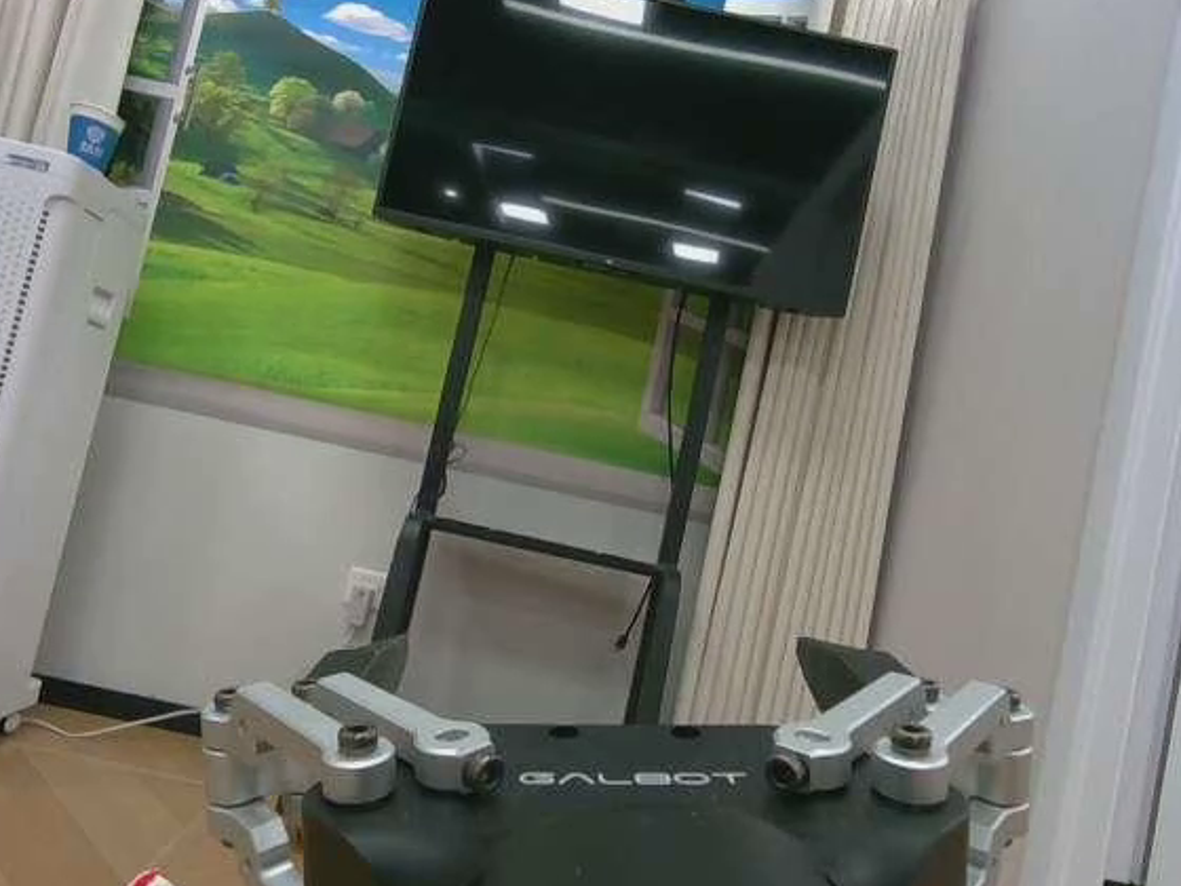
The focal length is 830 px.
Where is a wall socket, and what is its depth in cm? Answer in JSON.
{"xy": [365, 585], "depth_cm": 177.7}
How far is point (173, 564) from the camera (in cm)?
177.7
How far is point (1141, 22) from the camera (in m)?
1.297
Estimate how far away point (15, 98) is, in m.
1.663
